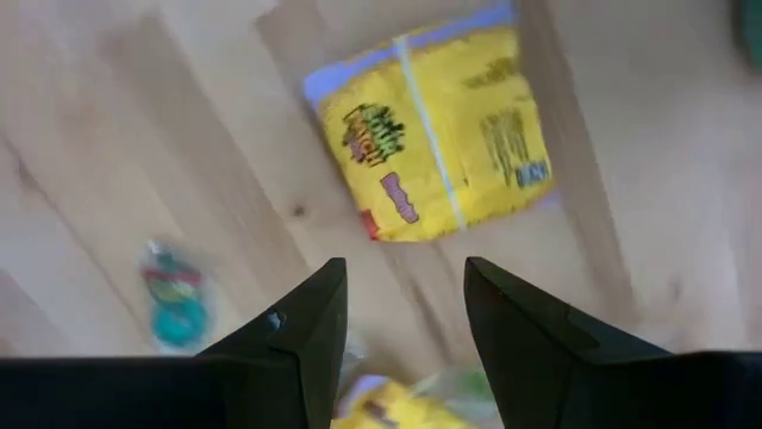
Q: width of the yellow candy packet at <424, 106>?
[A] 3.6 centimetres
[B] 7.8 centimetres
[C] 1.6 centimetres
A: B
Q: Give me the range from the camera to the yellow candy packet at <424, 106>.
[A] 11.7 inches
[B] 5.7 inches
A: B
